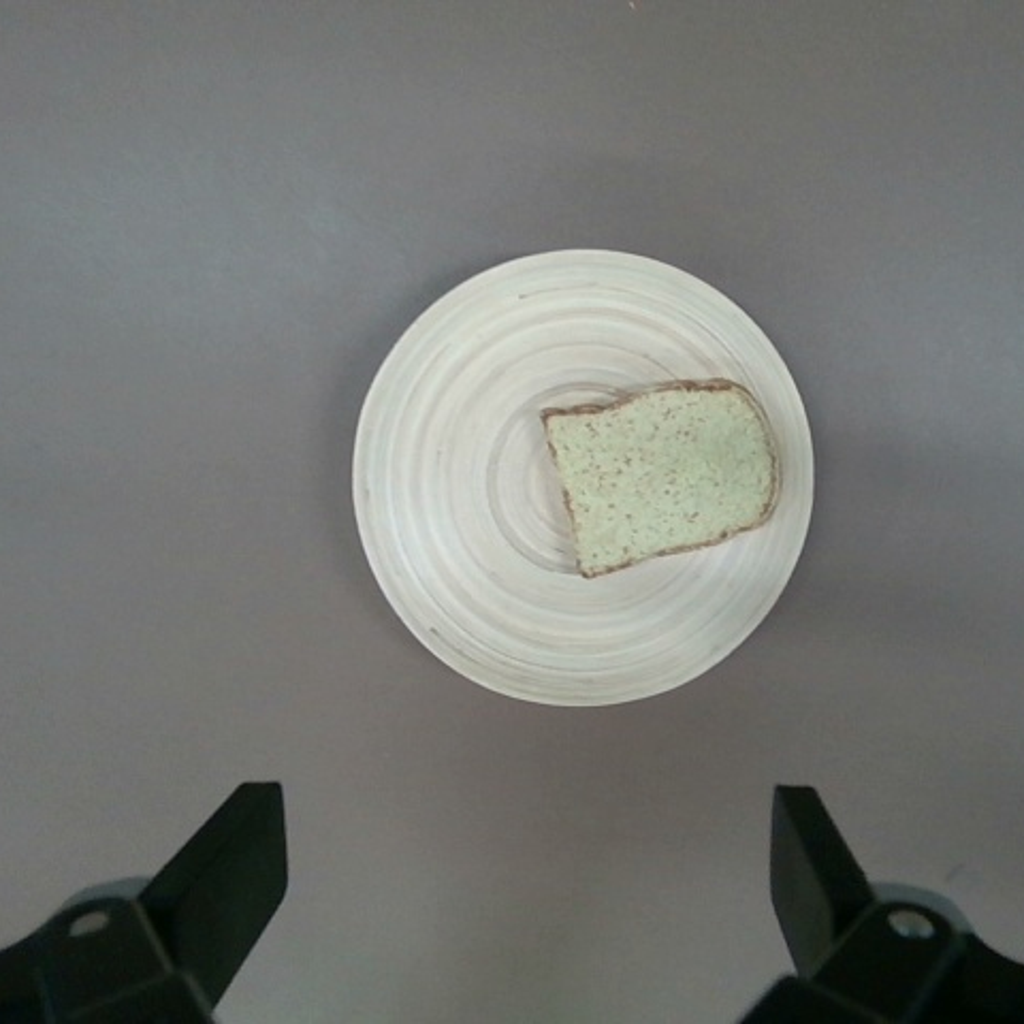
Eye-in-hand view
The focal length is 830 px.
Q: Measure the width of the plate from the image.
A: 29.7 cm
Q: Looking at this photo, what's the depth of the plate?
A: 56.1 cm
